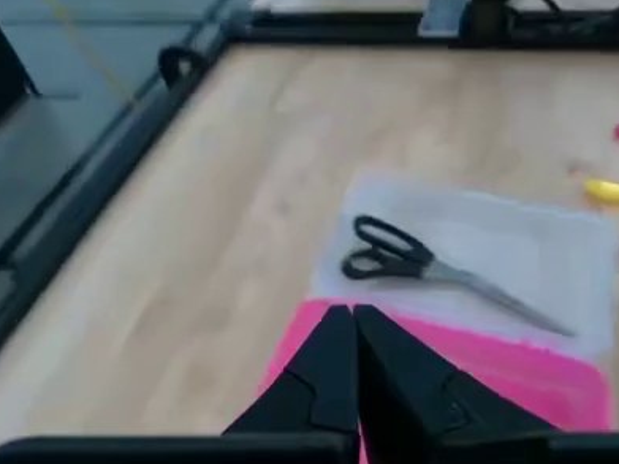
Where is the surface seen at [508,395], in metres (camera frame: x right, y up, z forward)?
(0.141, -0.115, 0.362)

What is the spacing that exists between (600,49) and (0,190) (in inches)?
86.23

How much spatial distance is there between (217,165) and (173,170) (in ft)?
0.175

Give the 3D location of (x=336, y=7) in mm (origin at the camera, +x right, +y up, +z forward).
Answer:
(42, 351, 798)

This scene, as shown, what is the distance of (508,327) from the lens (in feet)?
1.279

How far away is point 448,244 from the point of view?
0.457m

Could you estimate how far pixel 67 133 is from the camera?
230.8 centimetres

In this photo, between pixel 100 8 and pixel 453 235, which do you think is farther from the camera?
pixel 100 8

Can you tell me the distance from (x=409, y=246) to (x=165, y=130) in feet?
1.199

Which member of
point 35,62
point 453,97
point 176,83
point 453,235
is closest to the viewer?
point 453,235

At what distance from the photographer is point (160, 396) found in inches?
16.03

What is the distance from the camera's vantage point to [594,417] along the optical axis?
0.322 m

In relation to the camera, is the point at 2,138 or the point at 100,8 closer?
the point at 2,138

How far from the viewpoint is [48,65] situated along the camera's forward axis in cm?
280.5

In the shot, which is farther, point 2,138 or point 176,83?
point 2,138

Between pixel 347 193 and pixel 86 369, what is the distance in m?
0.292

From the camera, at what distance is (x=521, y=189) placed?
0.499 m

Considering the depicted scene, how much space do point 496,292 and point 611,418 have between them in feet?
0.378

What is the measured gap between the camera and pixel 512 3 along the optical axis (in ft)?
2.302

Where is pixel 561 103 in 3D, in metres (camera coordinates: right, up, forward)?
(0.283, 0.144, 0.578)

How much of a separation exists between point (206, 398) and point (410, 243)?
216 millimetres

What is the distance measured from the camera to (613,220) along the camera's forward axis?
0.458m

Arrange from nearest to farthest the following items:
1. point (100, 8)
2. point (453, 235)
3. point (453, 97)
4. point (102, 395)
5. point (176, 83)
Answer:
point (102, 395)
point (453, 235)
point (453, 97)
point (176, 83)
point (100, 8)
